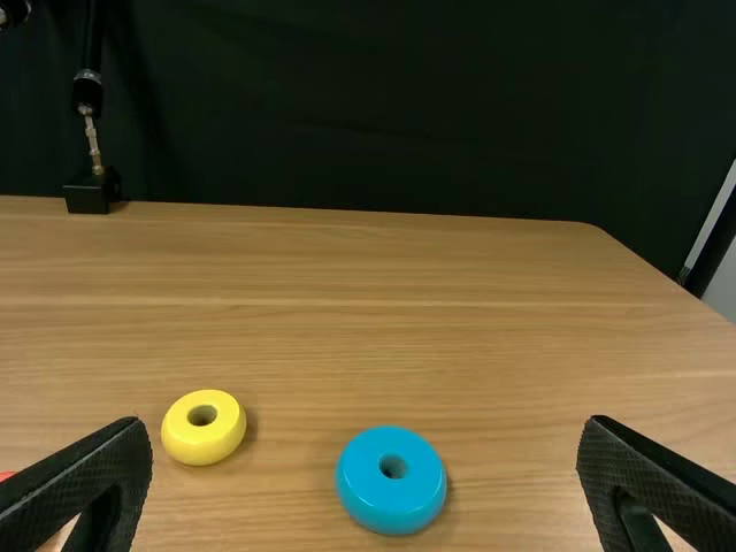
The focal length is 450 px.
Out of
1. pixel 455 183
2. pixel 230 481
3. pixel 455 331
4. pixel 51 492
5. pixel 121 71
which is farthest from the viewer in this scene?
pixel 455 183

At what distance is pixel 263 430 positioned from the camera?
0.946 ft

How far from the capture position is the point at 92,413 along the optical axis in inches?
11.23

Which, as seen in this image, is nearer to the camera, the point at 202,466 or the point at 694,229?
the point at 202,466

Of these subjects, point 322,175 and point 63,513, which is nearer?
point 63,513

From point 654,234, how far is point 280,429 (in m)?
0.771

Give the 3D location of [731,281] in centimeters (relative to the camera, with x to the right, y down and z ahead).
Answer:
(56.1, 0.4, 66.6)

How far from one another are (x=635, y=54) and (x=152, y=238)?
70.3 centimetres

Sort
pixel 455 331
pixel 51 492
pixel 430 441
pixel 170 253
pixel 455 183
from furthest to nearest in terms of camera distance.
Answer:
pixel 455 183
pixel 170 253
pixel 455 331
pixel 430 441
pixel 51 492

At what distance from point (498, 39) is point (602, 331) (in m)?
0.428

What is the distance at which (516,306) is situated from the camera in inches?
17.84

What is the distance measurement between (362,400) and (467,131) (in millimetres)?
491

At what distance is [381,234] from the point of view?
1.875 ft

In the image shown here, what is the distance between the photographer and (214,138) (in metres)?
0.639

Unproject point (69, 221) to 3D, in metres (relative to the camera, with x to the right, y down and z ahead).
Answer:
(-0.341, -0.067, 0.517)

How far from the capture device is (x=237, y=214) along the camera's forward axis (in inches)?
22.89

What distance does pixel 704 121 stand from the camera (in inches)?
27.19

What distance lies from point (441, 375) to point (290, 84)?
464 millimetres

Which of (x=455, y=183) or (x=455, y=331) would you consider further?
(x=455, y=183)

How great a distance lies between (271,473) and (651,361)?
340 millimetres

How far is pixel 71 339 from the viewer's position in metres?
0.344

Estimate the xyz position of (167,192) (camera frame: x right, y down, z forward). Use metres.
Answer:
(-0.291, -0.129, 0.670)

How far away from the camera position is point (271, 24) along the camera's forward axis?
0.581 m
